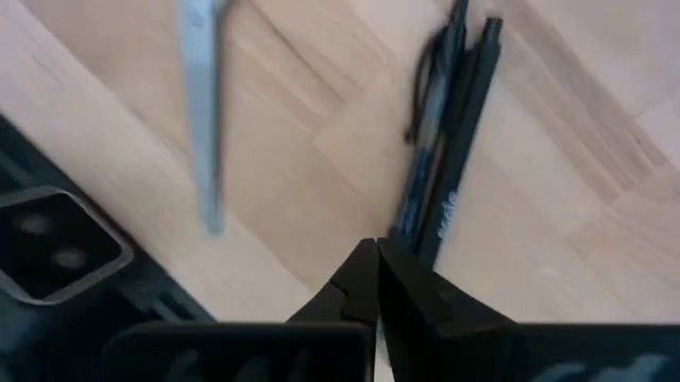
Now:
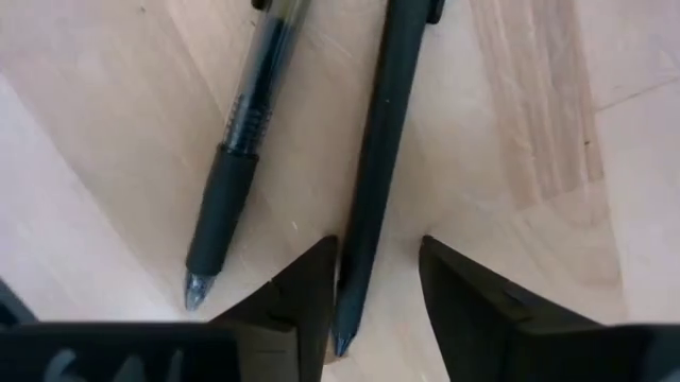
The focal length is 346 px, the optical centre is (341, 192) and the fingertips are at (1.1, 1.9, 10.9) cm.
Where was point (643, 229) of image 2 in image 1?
out of view
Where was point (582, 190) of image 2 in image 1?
[653, 173]
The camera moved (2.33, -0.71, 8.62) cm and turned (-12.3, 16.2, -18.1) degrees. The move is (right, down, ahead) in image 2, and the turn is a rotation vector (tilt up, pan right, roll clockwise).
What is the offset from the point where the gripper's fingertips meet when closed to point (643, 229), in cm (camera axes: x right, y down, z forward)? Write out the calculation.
Same point in image 1: out of view, so can't triangulate
Estimated depth: about 11.0 cm
Right of the camera = (x - centre x) * depth / focal length = (643 - 341) * 11.0 / 346 = 9.6 cm
Down from the camera = (y - centre y) * depth / focal length = (229 - 192) * 11.0 / 346 = 1.2 cm
From the fingertips = (right, down, depth) - fingertips = (9.6, 1.2, 11.0) - (1.1, 1.9, 10.9) = (8.5, -0.7, 0.1) cm
Between the fingers? no
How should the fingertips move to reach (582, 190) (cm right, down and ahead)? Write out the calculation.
Same point in image 1: (653, 173)
Lens distortion: small
With the camera's turn undone = (653, 173) rotated by (12.3, -16.2, 18.1) degrees = (514, 176)
Parallax in x = 514 - 582 = -68 px
Pixels from centre = 514 - 341 = 173 px
Depth = (focal length * move right - pixels from centre * move ahead) / parallax = (346 * 2.33 - 173 * 8.62) / (-68) = (806.18 - 1491.26) / (-68) = -685.08 / (-68) = 10.1 cm
Right of the camera = (x - centre x) * depth / focal length = (582 - 341) * 10.1 / 346 = 7.0 cm
Down from the camera = (y - centre y) * depth / focal length = (190 - 192) * 10.1 / 346 = -0.1 cm
From the fingertips = (right, down, depth) - fingertips = (7.0, -0.1, 10.1) - (1.1, 1.9, 10.9) = (5.9, -2.0, -0.8) cm
Between the fingers? no
